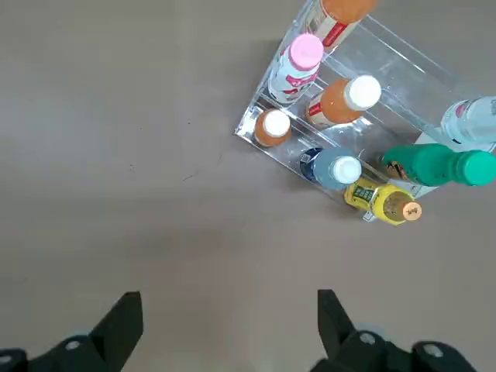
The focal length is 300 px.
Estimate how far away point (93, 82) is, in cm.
63.0
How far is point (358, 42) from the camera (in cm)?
44.4
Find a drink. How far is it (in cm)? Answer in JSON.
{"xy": [342, 104], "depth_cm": 38.0}
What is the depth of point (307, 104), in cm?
53.0
